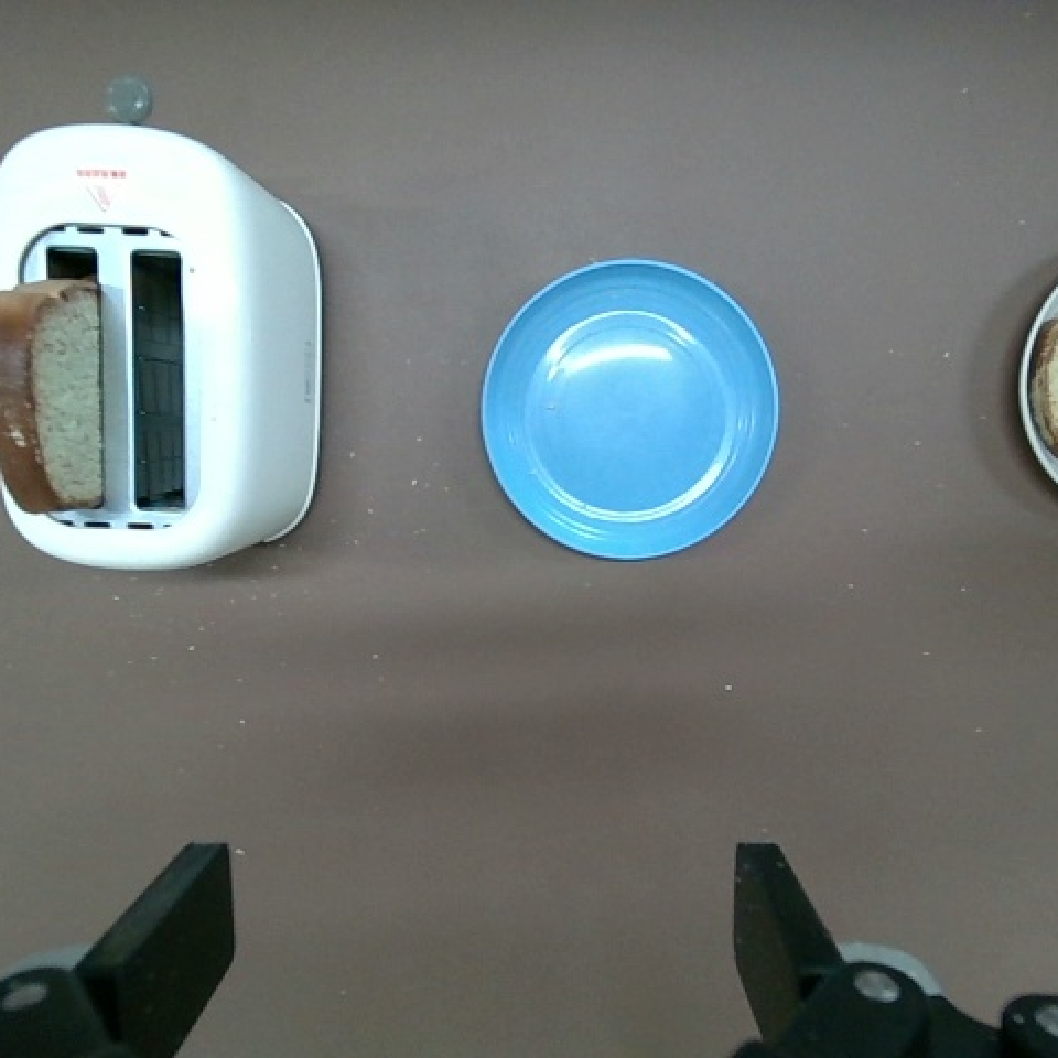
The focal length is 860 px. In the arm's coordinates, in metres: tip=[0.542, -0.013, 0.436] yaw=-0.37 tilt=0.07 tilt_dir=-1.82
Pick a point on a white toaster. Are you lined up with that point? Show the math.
White toaster: pixel (236, 353)
Where the gripper would land: (521, 526)
Gap right in the picture ≈ -0.139 m
Gap up in the picture ≈ 0.115 m
Picture right, in the arm's axes = (cos(yaw), sin(yaw)) = (cos(-0.37), sin(-0.37)) = (0.932, -0.362)
Picture up, in the arm's axes = (-sin(yaw), cos(yaw)) = (0.362, 0.932)
Move = gap right × picture right + gap up × picture up = -0.139 × (0.932, -0.362) + 0.115 × (0.362, 0.932) = (-0.088, 0.157) m
Goal = tip + move = (0.542, -0.013) + (-0.088, 0.157) = (0.454, 0.144) m
Length of the move = √((-0.088)² + 0.157²) = 0.180 m
Lined up (within 0.02 m)? 0.180 ≥ 0.02, so no
